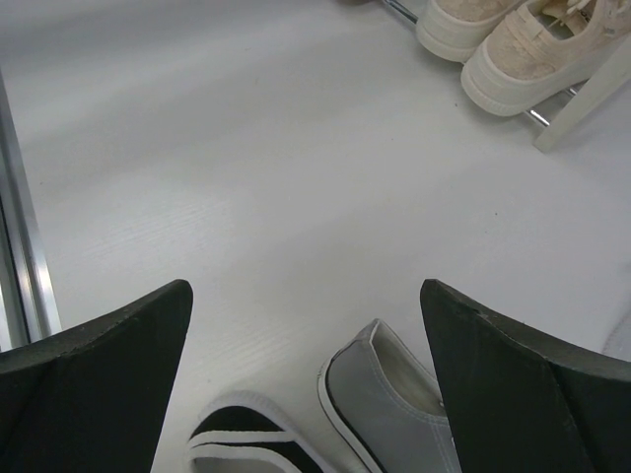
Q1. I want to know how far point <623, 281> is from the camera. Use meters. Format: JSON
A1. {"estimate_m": 0.364}

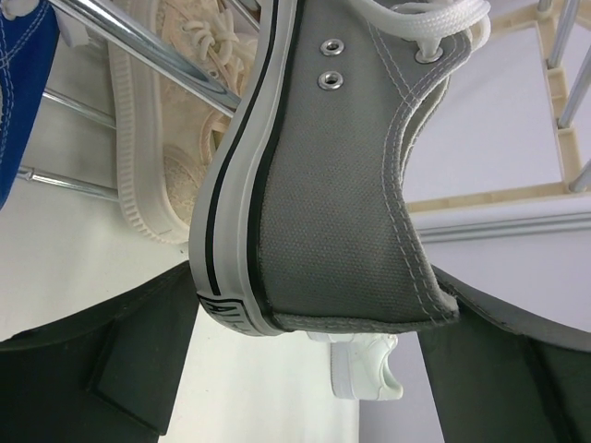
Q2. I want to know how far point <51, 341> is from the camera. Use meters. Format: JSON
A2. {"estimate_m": 0.067}

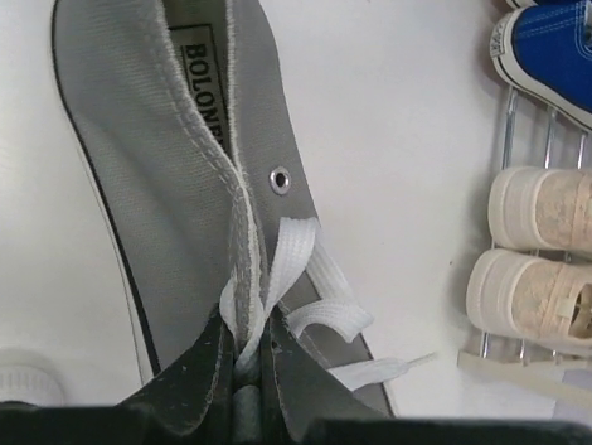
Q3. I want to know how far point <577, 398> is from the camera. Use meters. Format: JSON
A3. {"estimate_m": 0.412}

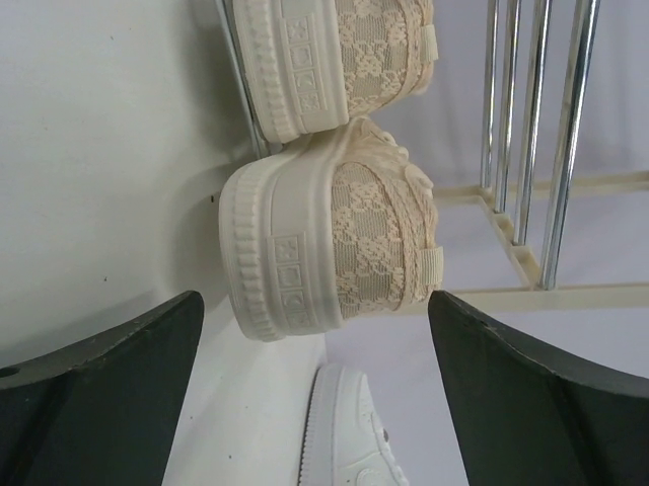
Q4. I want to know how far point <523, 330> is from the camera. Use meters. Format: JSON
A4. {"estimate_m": 0.465}

